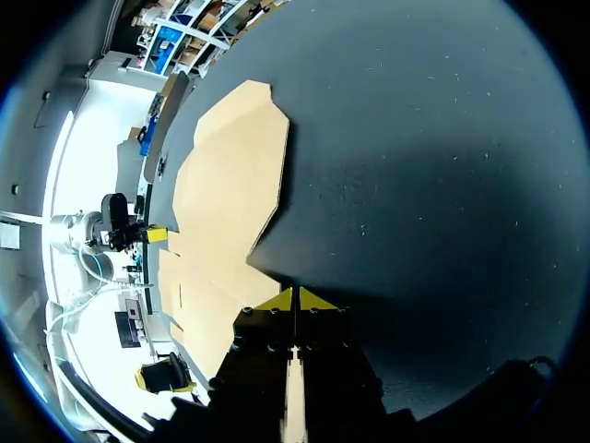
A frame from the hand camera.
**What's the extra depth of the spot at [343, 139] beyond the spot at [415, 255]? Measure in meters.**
0.028m

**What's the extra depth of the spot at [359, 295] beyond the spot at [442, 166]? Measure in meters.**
0.021m

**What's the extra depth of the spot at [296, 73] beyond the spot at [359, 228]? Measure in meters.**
0.041m

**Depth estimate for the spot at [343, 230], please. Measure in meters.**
0.096m

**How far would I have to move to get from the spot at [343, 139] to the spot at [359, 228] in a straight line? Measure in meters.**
0.050m

